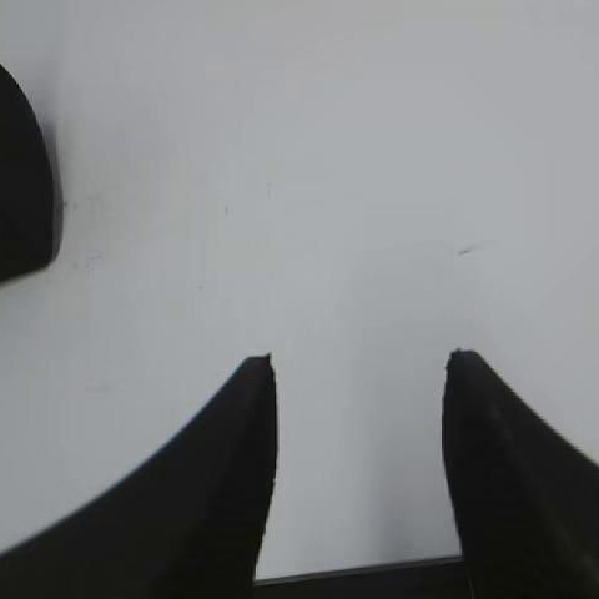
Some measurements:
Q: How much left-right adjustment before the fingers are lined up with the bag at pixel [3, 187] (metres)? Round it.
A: 0.20 m to the left
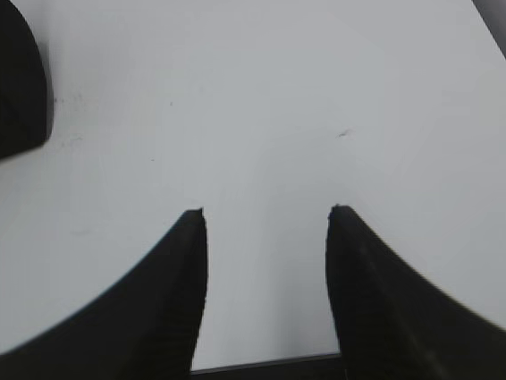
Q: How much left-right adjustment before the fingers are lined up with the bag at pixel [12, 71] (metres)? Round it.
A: 0.21 m to the left
